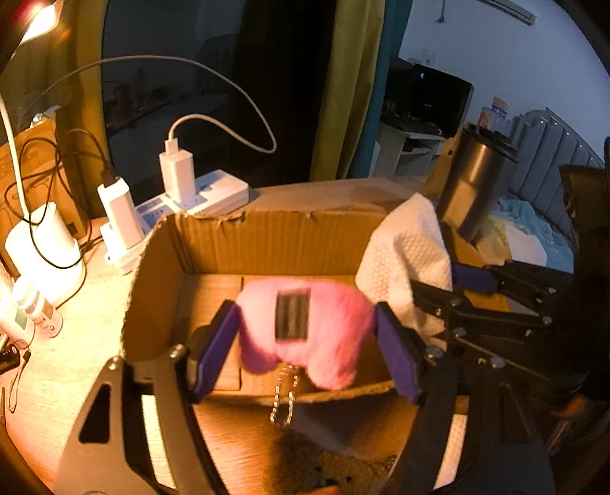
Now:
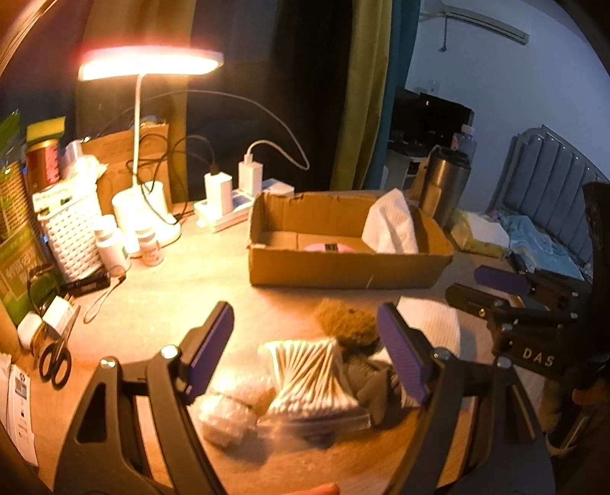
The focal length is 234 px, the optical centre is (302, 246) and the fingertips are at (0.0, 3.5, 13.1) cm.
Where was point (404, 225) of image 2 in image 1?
[436, 270]
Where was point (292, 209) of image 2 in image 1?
[229, 238]
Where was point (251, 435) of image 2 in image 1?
out of view
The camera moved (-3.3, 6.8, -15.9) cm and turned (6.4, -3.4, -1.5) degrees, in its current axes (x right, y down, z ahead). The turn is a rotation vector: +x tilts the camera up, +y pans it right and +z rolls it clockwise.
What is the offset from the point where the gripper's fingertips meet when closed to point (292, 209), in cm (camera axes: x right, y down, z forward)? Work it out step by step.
Same point in image 1: (229, 238)
Lens distortion: small
Corrected for the turn = (229, 238) rotated by (-6.4, 3.4, 1.5) degrees = (244, 262)
Parallax in y = 262 − 209 = 53 px
Pixels from centre = 262 − 246 = 16 px
Depth = (focal length × move down − pixels from centre × move ahead) / parallax = (234 × 6.8 − 16 × (-15.9)) / 53 = (1591.2 − (-254.4)) / 53 = 1845.6 / 53 = 34.8 cm
Right of the camera = (x − centre x) × depth / focal length = (292 − 302) × 34.8 / 234 = -1.5 cm
Down from the camera = (y − centre y) × depth / focal length = (209 − 246) × 34.8 / 234 = -5.5 cm
From the fingertips = (right, down, depth) − fingertips = (-1.5, -5.5, 34.8) − (0.0, 3.5, 13.1) = (-1.5, -9.0, 21.7) cm
Between the fingers? no
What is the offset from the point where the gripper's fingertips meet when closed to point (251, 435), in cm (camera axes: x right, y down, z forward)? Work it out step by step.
Same point in image 1: out of view, so can't triangulate
Depth ≈ 12.7 cm
Right of the camera ≈ -3.7 cm
Down from the camera ≈ 13.8 cm
From the fingertips = (right, down, depth) − fingertips = (-3.7, 13.8, 12.7) − (0.0, 3.5, 13.1) = (-3.7, 10.3, -0.4) cm
Between the fingers? no
